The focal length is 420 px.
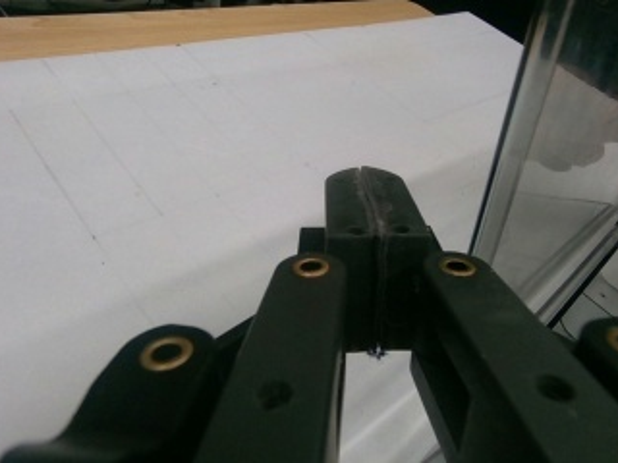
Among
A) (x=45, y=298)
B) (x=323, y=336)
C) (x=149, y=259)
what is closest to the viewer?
(x=323, y=336)

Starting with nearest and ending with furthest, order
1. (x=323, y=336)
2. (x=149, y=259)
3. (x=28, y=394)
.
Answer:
(x=323, y=336)
(x=28, y=394)
(x=149, y=259)

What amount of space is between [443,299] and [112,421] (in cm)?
5.0

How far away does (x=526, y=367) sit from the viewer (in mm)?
53

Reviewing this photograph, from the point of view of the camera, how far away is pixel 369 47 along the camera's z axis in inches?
15.71

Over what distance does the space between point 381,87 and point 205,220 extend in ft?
0.691

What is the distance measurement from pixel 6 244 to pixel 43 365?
0.195ft

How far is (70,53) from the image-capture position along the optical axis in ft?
0.943

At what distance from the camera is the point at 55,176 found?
8.20 inches

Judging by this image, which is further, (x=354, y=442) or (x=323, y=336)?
(x=354, y=442)

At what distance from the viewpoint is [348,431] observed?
6.00 inches

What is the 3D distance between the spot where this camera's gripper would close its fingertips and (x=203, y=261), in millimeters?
105

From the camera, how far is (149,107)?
0.856 ft

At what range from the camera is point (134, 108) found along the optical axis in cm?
25.7

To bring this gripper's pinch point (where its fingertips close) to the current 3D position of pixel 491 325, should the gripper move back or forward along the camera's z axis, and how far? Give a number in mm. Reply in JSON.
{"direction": "back", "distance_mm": 46}

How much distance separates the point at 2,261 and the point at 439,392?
6.88 inches

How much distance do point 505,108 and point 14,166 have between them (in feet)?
1.214

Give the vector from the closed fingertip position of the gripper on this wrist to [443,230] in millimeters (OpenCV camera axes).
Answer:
(66, 4, 131)

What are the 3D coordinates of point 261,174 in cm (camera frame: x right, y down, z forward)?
(-2.6, -3.2, 24.0)

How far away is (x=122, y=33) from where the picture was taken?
32.7 cm

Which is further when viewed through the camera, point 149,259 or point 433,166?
point 433,166

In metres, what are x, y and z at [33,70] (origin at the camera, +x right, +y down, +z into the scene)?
(-0.164, -0.097, 0.261)

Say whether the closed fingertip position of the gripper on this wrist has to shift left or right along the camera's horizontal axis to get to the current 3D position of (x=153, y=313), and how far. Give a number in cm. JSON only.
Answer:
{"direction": "left", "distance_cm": 7.3}

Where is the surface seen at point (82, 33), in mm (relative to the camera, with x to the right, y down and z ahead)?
(-164, -144, 314)

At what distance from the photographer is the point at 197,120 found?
26.2cm

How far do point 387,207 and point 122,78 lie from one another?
0.798 feet

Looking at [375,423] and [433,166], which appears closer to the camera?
[375,423]
